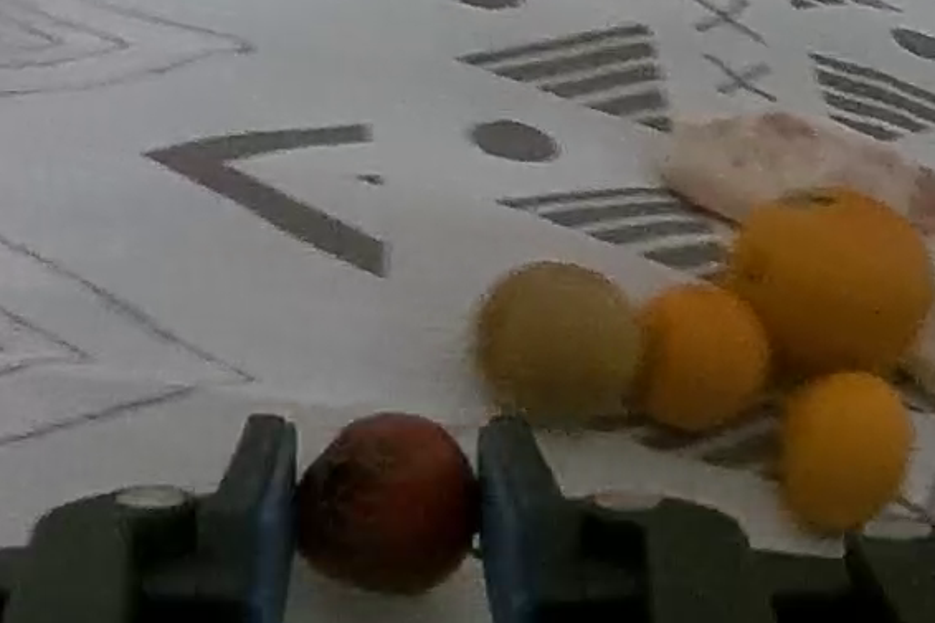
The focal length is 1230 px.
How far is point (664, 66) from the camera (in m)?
0.290
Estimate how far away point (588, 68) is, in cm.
28.4
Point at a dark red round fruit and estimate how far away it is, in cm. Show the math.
Pixel: (392, 494)
Edge pixels: (387, 415), (387, 592)
Apparent size = 592 - 415 = 177 px
True size ≈ 2.0 cm
Depth = focal length × true size / apparent size = 1230 × 2.0 / 177 = 13.9 cm
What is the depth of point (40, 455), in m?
0.173
